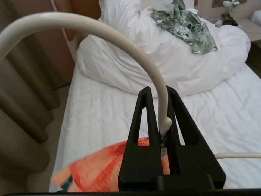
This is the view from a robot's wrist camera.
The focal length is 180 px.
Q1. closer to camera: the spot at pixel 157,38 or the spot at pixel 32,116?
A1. The spot at pixel 157,38 is nearer.

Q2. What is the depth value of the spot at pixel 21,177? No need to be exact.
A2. The depth is 130 centimeters.

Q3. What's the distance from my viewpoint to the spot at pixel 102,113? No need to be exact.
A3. Maybe 100 centimeters.

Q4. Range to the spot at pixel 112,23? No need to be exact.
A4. 96 centimeters.

